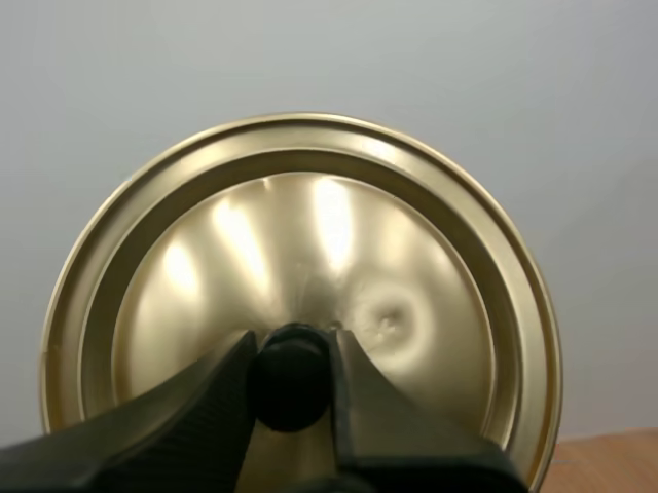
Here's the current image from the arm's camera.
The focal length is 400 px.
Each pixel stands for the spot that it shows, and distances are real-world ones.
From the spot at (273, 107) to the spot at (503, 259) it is 27.0 cm.
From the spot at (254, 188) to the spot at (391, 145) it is 5.6 cm.
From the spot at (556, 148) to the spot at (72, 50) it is 43.8 cm.
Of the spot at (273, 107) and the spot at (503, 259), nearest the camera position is the spot at (503, 259).
